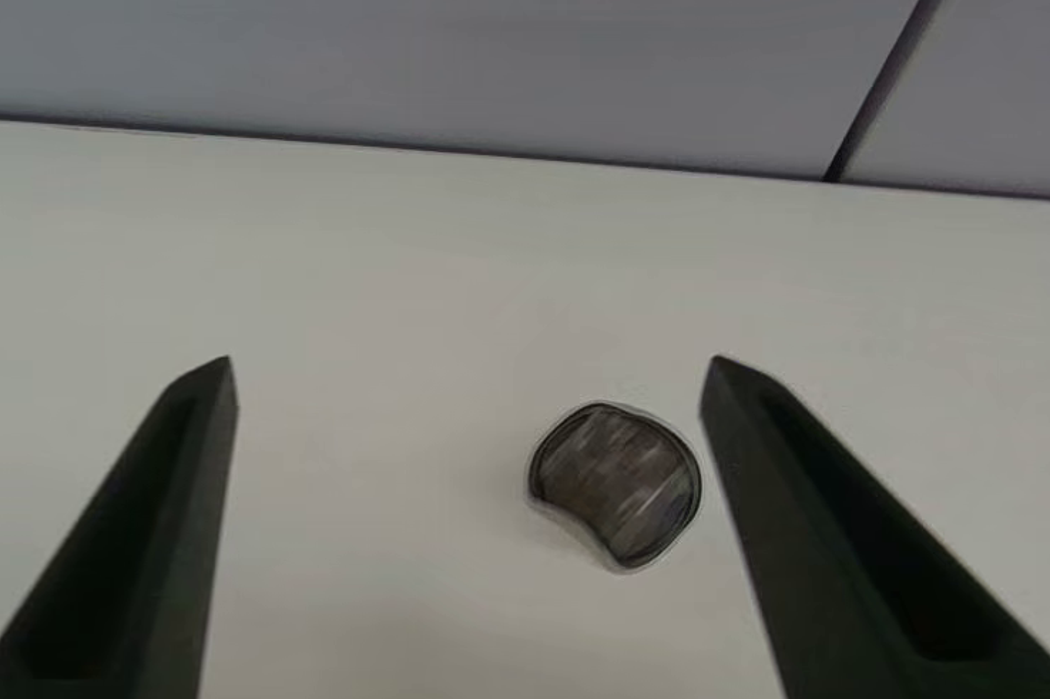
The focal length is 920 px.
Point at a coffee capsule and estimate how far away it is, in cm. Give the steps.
Pixel: (614, 483)
Edge pixels: (554, 426), (683, 529)
Span in pixels = √((683 - 554)² + (529 - 426)²) = 165 px
Physical span ≈ 3.2 cm
Distance from the camera = focal length · physical span / span in pixels = 920 · 3.2 / 165 = 17.8 cm
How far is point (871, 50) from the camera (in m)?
0.189
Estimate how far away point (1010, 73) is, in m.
0.187
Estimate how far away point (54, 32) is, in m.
0.226
